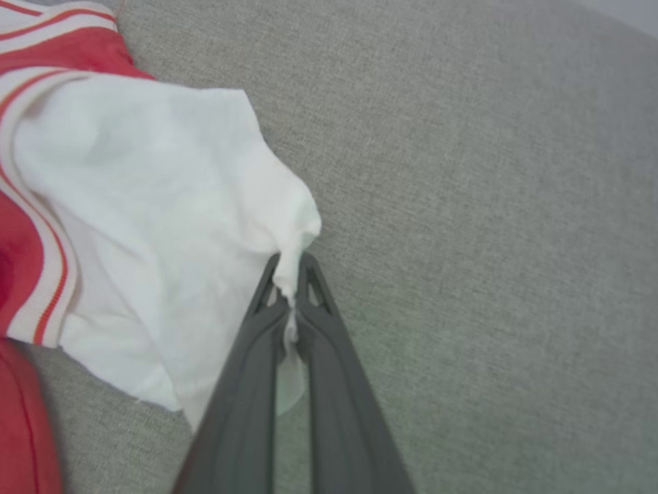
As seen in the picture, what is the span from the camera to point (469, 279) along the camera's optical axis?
5.95 inches

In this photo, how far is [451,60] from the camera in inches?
7.21

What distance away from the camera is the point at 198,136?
10.3 cm

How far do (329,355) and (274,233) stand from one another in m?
0.045

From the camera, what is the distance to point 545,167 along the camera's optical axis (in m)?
0.176

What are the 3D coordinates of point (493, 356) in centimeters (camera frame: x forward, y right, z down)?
(14.6, 6.8, 4.5)

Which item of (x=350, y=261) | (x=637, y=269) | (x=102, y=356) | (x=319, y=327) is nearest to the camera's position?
(x=319, y=327)

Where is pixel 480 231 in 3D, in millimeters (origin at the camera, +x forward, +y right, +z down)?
(158, 67, -7)

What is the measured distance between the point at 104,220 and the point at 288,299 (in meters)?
0.061

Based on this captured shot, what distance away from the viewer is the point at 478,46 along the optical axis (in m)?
0.191

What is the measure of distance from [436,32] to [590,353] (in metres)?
0.177

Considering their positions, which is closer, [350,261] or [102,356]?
[102,356]

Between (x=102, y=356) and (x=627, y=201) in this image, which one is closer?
(x=102, y=356)

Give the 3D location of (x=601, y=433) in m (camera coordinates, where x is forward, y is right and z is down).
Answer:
(0.150, 0.116, 0.079)

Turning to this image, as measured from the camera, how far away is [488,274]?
154 mm

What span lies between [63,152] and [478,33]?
21.6 cm

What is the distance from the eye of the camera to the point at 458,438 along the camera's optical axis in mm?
136

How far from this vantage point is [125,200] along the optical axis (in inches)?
3.73

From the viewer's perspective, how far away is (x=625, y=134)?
0.197m

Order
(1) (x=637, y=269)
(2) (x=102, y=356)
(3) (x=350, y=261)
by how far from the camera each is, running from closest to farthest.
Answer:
1. (2) (x=102, y=356)
2. (3) (x=350, y=261)
3. (1) (x=637, y=269)

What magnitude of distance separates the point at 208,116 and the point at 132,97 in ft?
0.076

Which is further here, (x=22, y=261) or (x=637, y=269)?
(x=637, y=269)

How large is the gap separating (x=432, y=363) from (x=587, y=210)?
0.369 ft
